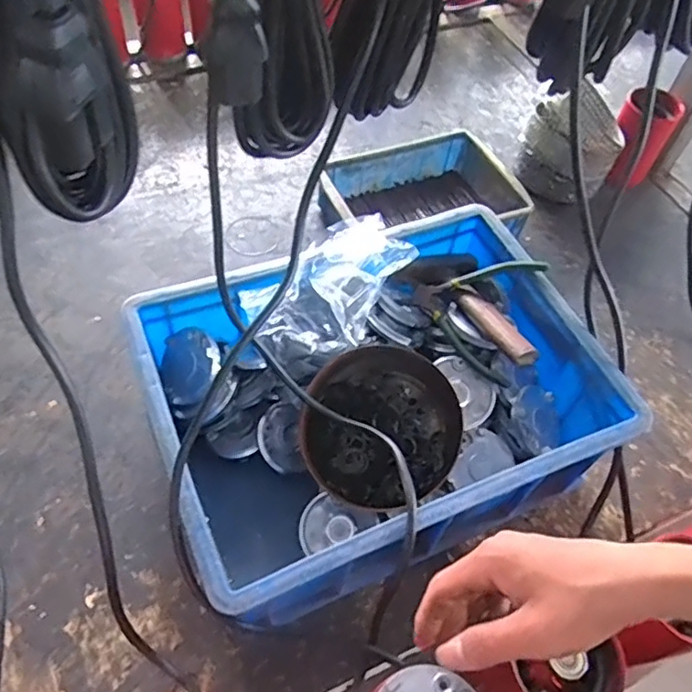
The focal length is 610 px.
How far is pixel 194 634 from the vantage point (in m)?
0.545

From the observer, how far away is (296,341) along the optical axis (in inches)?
22.57

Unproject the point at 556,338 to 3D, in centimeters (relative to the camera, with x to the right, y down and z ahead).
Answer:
(21.4, -0.8, 61.9)

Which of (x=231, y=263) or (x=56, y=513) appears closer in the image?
(x=56, y=513)

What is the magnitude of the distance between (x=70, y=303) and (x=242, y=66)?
0.566 m

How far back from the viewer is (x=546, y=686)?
1.365 ft

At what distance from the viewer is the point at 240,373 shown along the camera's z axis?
603 mm

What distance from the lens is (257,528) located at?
1.907 feet

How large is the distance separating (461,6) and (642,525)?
1032mm

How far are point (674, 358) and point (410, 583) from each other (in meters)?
0.462

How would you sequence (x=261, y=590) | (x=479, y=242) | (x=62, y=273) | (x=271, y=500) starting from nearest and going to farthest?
(x=261, y=590) < (x=271, y=500) < (x=479, y=242) < (x=62, y=273)

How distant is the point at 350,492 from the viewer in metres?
0.564

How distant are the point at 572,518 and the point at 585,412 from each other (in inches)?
4.66

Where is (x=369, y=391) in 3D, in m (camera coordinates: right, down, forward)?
(0.023, 0.045, 0.605)

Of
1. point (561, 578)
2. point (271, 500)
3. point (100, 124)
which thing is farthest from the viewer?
point (271, 500)

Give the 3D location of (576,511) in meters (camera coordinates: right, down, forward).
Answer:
(0.242, 0.173, 0.639)

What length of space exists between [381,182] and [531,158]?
0.223 m

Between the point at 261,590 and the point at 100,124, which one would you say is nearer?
the point at 100,124

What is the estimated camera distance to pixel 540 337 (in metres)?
0.646

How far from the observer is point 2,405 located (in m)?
0.657

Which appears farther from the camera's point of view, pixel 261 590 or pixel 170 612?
pixel 170 612

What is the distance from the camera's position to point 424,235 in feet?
2.187

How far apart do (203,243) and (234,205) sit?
88 millimetres
